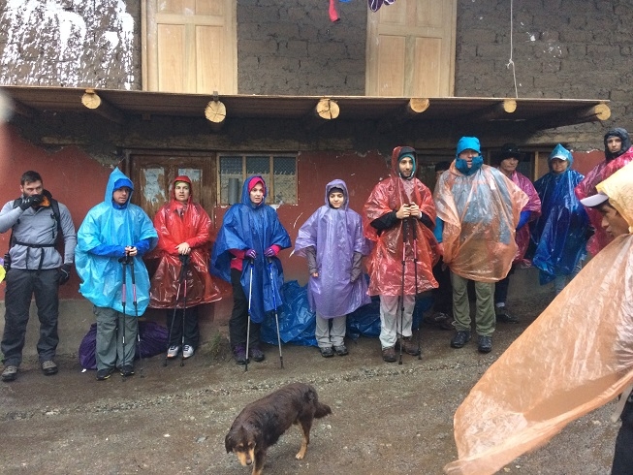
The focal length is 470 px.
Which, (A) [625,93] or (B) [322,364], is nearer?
(B) [322,364]

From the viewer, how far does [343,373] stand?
15.3 ft

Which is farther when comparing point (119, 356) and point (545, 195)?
point (545, 195)

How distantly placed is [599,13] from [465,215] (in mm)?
3856

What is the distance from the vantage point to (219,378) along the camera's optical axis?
15.2 ft

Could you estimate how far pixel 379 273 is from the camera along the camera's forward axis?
4.91 m

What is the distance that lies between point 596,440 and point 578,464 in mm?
385

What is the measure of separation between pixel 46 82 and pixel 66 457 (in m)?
3.97

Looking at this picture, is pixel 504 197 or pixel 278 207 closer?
pixel 504 197

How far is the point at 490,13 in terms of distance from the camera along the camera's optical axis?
6074mm

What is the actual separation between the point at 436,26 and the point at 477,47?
58cm

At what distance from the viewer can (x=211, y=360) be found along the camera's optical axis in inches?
201

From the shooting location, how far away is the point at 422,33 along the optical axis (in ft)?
20.0

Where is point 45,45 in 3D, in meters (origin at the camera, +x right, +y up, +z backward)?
(-2.98, 2.12, -5.20)

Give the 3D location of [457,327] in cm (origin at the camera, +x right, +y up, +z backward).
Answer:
(153, -98, -516)

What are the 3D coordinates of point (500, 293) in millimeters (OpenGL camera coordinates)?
(2323, -703, -5969)

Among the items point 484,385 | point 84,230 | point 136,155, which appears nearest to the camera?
point 484,385

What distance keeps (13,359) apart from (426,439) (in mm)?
4061

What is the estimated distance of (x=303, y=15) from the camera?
5.61m

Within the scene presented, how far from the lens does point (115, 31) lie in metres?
5.34

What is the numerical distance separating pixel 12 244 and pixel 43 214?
41 cm

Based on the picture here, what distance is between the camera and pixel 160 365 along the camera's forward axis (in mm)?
5027

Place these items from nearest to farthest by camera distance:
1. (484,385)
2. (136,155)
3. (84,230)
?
(484,385) < (84,230) < (136,155)
